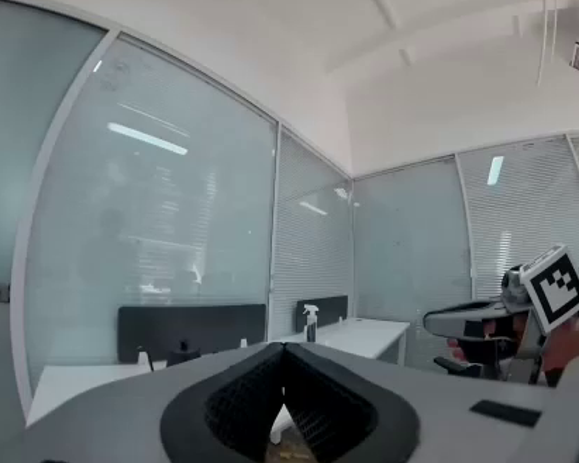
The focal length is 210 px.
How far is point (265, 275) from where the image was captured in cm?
132.3

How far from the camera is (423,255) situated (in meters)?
1.858

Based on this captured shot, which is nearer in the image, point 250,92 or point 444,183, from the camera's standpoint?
point 250,92

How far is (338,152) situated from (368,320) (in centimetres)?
183.9

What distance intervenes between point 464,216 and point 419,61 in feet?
7.186

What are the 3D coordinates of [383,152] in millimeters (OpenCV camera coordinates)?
(1105, -928, 2313)

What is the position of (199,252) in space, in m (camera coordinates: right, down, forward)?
(-0.455, 0.105, 1.015)

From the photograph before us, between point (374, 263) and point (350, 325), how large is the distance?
0.728 meters

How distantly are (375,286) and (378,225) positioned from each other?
25.30 inches

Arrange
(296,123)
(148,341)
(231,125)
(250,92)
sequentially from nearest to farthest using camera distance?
(148,341) < (231,125) < (250,92) < (296,123)

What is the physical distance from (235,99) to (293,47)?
1417 millimetres

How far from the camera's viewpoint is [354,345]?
1210 millimetres

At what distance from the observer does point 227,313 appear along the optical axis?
1.049 metres

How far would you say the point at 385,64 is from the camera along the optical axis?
2313mm

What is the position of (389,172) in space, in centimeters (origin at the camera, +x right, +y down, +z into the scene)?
(111.6, -66.6, 222.6)

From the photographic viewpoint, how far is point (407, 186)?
2.079 metres

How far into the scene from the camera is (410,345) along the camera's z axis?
1.730 m

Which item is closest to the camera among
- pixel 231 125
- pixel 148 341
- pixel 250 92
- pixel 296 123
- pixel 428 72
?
pixel 148 341

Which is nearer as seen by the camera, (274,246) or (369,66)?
(274,246)

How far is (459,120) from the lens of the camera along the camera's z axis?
1824 millimetres

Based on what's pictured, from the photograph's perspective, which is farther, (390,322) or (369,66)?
(369,66)

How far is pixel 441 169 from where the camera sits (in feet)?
6.181

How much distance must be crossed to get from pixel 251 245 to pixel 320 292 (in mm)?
803
